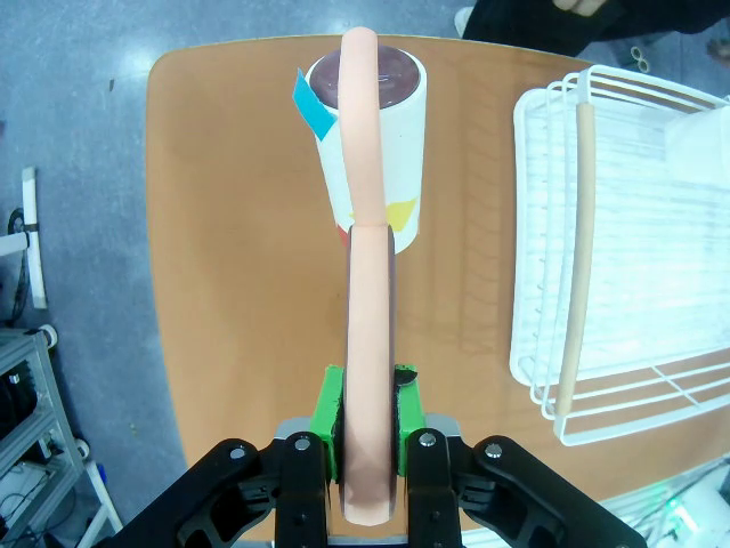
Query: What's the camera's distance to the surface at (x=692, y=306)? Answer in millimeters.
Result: 441
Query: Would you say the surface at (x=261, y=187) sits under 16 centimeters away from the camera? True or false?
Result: false
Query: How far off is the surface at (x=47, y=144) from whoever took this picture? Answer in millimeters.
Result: 1060
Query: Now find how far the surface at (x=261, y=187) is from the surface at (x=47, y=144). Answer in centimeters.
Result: 125.0
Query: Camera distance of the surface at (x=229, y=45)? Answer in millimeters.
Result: 349
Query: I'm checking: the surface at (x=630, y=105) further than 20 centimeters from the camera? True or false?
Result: true
